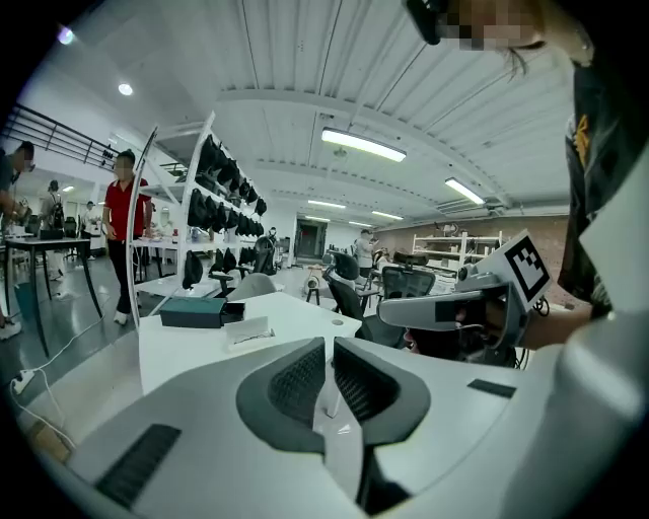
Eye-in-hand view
Relative to the camera, the case seen at (249,331) sits at a depth of 50 cm.
The estimated depth of the point at (301,131) from the camera is 199 cm.
The point at (223,263) has a depth from the camera of 139 cm.
From the look of it, the point at (401,132) is 153 cm from the camera.
